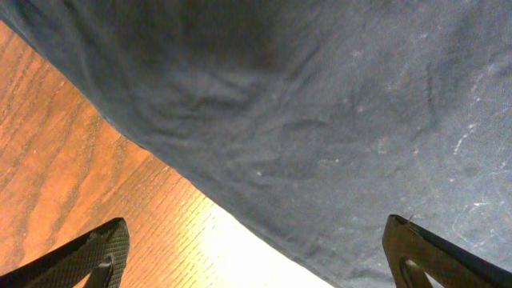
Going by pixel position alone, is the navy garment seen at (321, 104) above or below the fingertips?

Above.

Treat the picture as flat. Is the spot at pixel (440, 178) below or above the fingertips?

Above.

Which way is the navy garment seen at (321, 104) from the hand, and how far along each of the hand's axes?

Right by 4.6 cm, up by 2.1 cm, forward by 10.3 cm.

